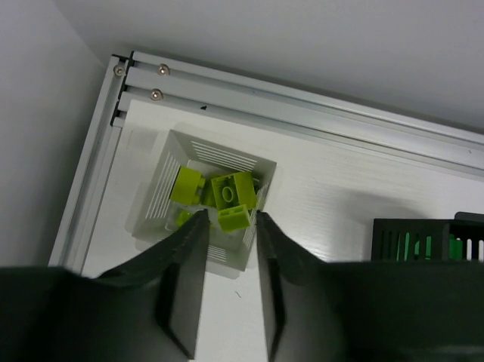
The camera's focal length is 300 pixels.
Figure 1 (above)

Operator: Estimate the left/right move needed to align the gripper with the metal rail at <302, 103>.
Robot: Right 72 mm
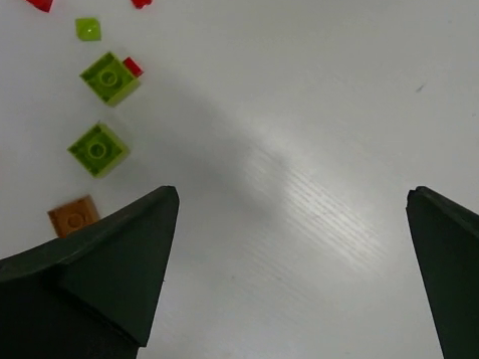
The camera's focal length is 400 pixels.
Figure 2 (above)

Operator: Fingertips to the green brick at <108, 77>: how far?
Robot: 241 mm
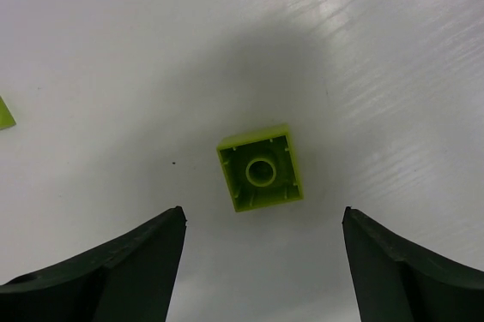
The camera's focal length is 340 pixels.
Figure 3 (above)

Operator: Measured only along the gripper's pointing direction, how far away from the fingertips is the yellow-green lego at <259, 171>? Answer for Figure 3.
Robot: 20 mm
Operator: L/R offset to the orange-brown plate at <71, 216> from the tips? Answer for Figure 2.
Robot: Left 182 mm
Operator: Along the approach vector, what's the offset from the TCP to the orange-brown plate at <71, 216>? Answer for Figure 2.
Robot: 82 mm
